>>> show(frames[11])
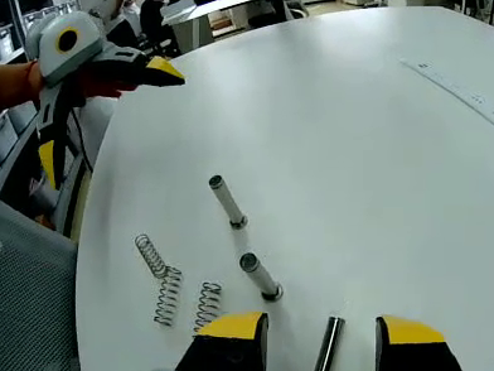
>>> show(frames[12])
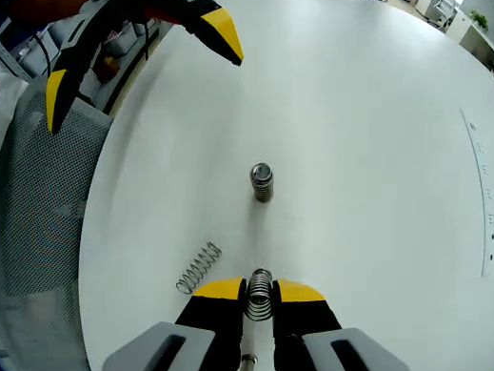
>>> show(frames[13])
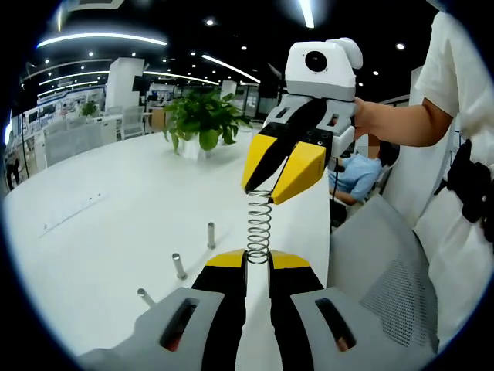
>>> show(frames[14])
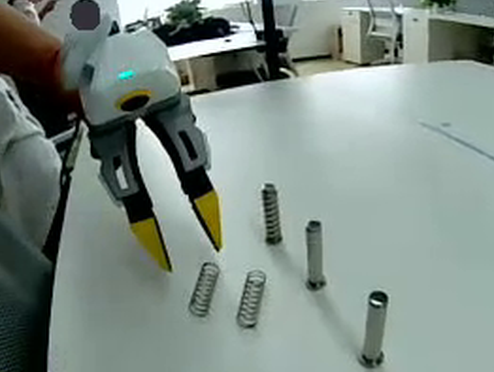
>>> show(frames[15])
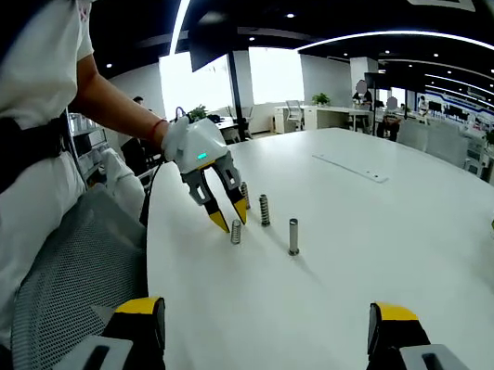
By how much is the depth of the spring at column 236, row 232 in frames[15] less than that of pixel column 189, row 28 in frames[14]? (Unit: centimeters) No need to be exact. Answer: 202cm
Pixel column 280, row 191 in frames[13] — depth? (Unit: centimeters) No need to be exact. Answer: approx. 10cm
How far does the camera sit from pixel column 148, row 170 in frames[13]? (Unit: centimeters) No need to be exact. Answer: approx. 52cm
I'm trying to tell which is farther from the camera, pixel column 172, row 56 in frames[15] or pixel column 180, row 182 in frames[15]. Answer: pixel column 172, row 56 in frames[15]
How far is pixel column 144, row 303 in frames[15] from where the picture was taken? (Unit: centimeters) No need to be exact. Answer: approx. 8cm
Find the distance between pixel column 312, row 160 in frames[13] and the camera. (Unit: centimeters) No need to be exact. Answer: approx. 10cm
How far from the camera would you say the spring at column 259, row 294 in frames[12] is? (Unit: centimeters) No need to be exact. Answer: approx. 10cm
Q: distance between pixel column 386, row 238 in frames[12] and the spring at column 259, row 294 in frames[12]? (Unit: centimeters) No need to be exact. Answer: approx. 14cm
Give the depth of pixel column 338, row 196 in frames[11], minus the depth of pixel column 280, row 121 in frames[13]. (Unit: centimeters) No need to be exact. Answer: 10cm
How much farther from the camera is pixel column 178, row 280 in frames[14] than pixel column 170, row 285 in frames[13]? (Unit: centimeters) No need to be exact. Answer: 15cm
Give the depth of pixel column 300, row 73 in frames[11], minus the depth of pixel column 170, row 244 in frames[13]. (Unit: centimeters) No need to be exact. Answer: 15cm
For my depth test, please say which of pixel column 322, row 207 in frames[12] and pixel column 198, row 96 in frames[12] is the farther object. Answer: pixel column 198, row 96 in frames[12]
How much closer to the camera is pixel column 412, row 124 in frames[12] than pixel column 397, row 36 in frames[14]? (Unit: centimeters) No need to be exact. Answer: 391cm
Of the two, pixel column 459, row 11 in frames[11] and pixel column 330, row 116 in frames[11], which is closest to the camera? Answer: pixel column 330, row 116 in frames[11]
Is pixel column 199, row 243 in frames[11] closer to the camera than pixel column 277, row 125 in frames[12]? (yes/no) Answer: no
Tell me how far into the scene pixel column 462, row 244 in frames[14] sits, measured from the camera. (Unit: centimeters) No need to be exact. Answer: approx. 34cm
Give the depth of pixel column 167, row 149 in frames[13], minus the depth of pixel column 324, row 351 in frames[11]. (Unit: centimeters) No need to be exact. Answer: 60cm
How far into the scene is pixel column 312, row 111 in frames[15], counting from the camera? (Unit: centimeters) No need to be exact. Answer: approx. 390cm
